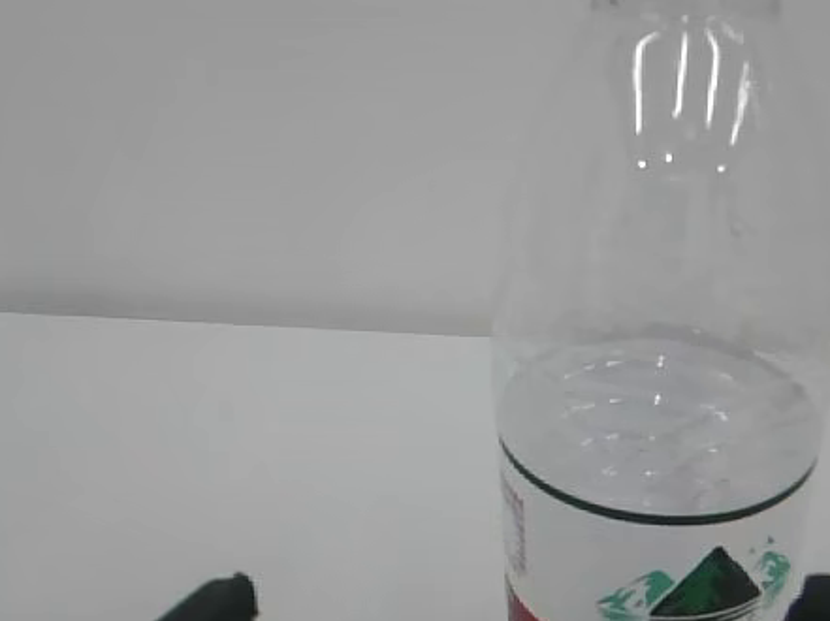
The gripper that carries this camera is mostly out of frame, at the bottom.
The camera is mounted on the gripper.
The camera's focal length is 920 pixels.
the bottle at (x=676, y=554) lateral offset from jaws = right by 1 in
